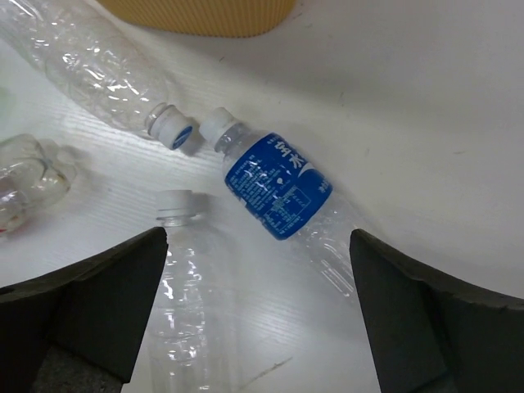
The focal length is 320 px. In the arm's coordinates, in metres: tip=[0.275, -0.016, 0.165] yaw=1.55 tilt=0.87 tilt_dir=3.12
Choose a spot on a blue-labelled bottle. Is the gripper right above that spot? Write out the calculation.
Blue-labelled bottle: pixel (279, 186)
Spot straight below the gripper: (261, 219)
Offset right in the image ≈ 0.012 m
Offset up in the image ≈ 0.025 m
Image right, in the arm's axes = (cos(yaw), sin(yaw)) = (cos(1.55), sin(1.55)) = (0.021, 1.000)
Image up, in the arm's axes = (-sin(yaw), cos(yaw)) = (-1.000, 0.021)
Move = offset right × image right + offset up × image up = 0.012 × (0.021, 1.000) + 0.025 × (-1.000, 0.021) = (-0.025, 0.013) m
Goal = tip + move = (0.275, -0.016) + (-0.025, 0.013) = (0.250, -0.003) m
Distance to move = √((-0.025)² + 0.013²) = 0.028 m
Lined up (within 0.02 m)? 0.028 ≥ 0.02, so no
